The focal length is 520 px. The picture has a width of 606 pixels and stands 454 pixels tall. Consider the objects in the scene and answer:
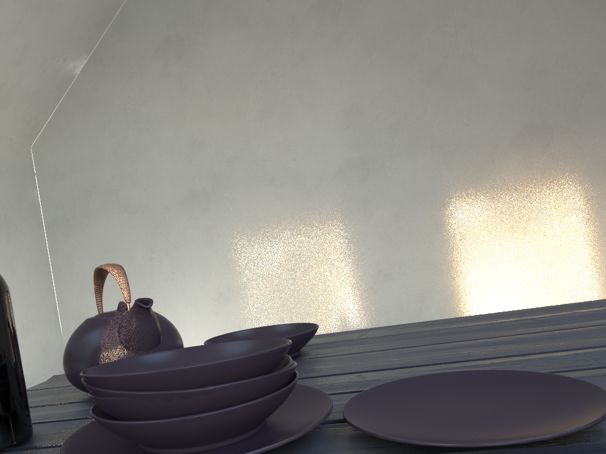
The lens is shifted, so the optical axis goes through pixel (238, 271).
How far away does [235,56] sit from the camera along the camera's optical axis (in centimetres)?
421

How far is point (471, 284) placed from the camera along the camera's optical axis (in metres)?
3.88

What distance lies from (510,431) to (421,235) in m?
3.73

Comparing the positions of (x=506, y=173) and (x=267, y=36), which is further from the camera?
(x=267, y=36)

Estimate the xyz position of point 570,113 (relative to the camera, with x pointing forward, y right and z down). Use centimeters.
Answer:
(370, 238, -113)

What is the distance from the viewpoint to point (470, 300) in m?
3.89

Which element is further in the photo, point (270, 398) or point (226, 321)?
point (226, 321)

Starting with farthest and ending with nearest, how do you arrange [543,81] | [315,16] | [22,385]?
[315,16]
[543,81]
[22,385]

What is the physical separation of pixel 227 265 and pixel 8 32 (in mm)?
2312

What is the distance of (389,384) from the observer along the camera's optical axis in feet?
1.97

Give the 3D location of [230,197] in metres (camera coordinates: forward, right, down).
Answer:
(4.27, -0.06, -0.61)

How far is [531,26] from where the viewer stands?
3.73 m

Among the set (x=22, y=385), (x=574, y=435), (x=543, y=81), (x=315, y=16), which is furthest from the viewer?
(x=315, y=16)

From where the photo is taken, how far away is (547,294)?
377 centimetres

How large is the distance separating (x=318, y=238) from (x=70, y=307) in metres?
2.28

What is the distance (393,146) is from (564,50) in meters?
1.33

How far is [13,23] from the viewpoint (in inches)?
143

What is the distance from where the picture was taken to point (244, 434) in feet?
1.70

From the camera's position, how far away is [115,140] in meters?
4.47

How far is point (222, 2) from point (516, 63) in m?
2.30

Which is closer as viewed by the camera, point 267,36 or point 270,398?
point 270,398

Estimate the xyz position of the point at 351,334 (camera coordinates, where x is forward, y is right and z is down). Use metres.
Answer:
(1.14, 0.25, 0.14)

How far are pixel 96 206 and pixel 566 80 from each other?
3774 millimetres
